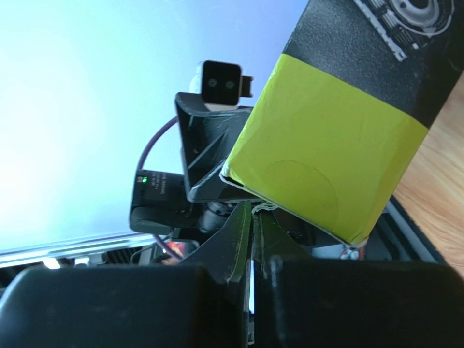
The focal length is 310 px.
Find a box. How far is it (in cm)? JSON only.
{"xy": [377, 54], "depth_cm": 11.1}
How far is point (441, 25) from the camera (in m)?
0.109
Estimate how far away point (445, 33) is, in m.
0.109
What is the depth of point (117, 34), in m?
0.540
